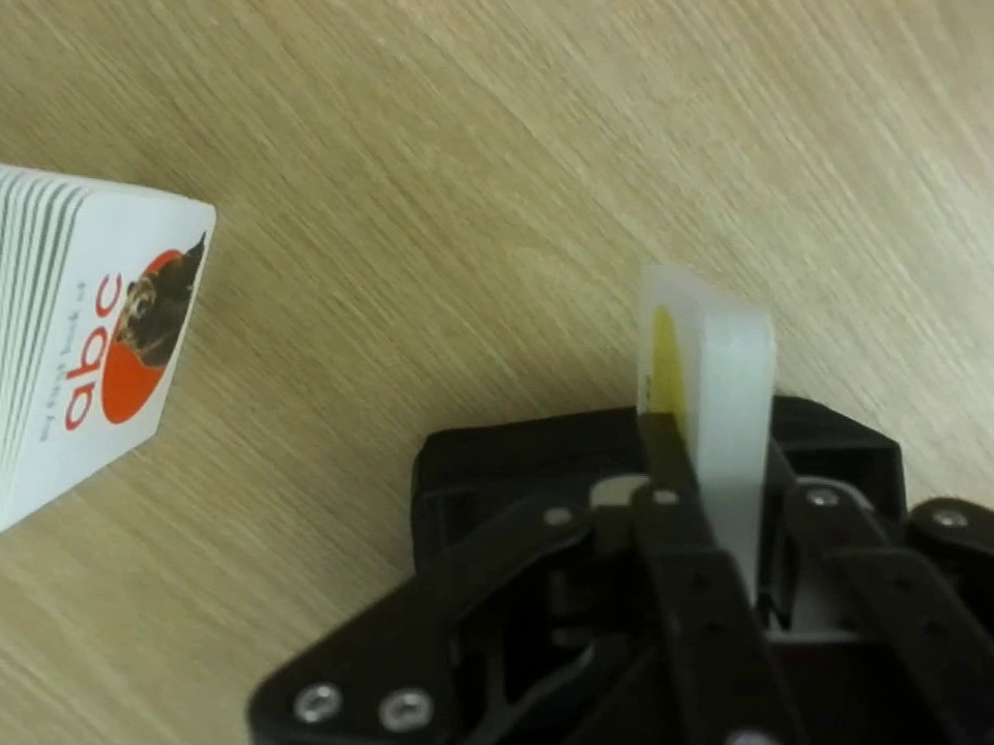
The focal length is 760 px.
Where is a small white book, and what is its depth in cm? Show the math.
Position in the image: (74, 251)
Opposite edges: (25, 516), (79, 178)
Apparent span = sqrt((79 - 25)^2 + (516 - 178)^2) = 342 px
Actual span: about 8.9 cm
Depth = focal length * actual span / apparent span = 760 * 8.9 / 342 = 19.8 cm
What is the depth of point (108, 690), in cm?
30.4
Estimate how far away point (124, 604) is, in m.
0.298
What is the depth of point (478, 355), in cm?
29.8
